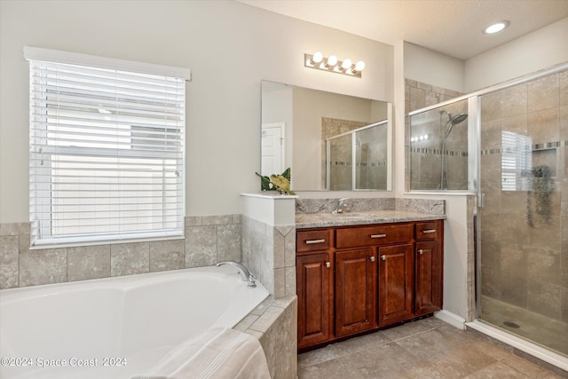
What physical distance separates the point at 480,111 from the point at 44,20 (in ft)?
10.3

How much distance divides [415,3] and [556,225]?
2.06m

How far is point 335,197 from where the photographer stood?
2.44m

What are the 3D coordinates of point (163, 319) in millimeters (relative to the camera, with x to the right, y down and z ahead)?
(-729, 786, 1611)

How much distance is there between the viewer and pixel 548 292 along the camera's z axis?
2164mm

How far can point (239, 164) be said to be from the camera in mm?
2092

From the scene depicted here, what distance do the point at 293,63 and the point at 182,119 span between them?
1.06 meters

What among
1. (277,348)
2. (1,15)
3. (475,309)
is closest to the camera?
(277,348)

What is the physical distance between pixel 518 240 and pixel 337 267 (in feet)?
5.71

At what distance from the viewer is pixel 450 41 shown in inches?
104

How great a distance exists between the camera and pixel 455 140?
2.46m

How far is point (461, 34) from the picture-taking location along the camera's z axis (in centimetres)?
252

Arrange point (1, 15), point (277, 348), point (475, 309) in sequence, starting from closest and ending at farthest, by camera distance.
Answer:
point (277, 348) < point (1, 15) < point (475, 309)

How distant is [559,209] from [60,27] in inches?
146

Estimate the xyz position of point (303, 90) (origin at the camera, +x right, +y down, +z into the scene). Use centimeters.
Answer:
(17, -87, 232)

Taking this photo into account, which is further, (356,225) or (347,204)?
(347,204)

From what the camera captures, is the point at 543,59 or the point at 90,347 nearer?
the point at 90,347

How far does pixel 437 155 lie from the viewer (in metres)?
2.60

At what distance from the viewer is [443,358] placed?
1.72m

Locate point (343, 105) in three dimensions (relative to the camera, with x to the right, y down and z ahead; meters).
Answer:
(0.55, -0.79, 2.49)

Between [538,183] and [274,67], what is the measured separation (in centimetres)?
230

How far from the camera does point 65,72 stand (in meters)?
1.68

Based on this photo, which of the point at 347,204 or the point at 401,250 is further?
the point at 347,204
